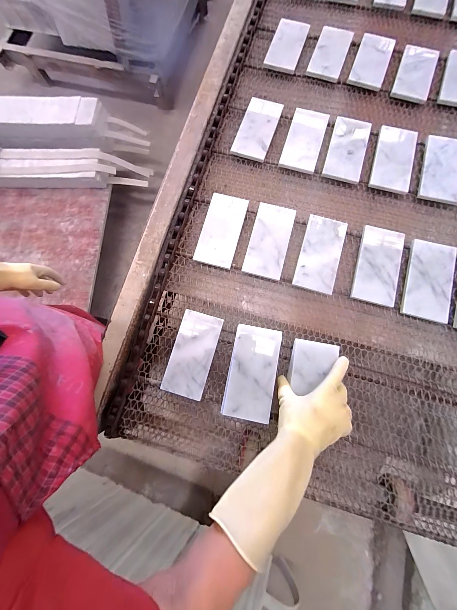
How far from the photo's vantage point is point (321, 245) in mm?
463

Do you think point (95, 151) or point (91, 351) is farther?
point (95, 151)

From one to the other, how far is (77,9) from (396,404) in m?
2.105

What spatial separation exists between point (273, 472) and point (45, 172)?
1519 millimetres

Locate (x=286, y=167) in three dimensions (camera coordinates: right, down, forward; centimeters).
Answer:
(13.3, -31.0, 50.8)

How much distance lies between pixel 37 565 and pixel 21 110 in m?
1.672

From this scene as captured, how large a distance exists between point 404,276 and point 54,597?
2.062 ft

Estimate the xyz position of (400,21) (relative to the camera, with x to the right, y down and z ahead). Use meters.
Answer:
(0.465, -0.763, 0.583)

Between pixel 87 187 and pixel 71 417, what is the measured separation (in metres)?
1.291

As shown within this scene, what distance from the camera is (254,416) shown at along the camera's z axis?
40.2cm

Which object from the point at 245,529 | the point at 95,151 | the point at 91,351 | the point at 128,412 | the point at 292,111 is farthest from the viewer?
the point at 95,151

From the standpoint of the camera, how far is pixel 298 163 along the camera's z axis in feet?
1.641

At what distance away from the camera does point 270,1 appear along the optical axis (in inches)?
24.11

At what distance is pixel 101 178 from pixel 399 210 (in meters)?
1.296

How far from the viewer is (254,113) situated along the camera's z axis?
527mm

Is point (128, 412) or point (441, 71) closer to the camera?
point (128, 412)

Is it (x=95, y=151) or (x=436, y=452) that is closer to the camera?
(x=436, y=452)

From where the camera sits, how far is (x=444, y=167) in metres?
0.483

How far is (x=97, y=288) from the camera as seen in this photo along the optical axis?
128.0cm

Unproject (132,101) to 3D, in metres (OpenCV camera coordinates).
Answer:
(-0.665, -1.430, 1.585)

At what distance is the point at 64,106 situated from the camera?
1109 millimetres

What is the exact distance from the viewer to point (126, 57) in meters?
1.286

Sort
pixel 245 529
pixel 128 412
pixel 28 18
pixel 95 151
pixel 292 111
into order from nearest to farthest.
pixel 245 529
pixel 128 412
pixel 292 111
pixel 95 151
pixel 28 18
